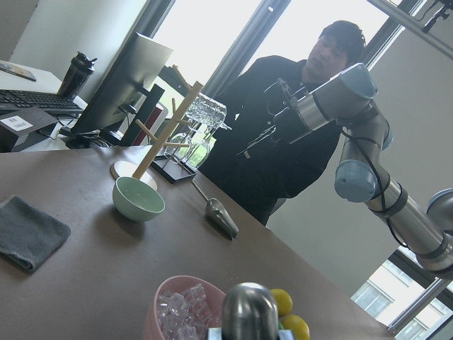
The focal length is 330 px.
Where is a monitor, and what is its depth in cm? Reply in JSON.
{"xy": [142, 58], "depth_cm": 97.1}
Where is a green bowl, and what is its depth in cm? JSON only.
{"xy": [146, 201], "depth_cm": 84.4}
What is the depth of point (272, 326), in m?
0.159
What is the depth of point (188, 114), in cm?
90.6
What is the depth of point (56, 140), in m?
1.083
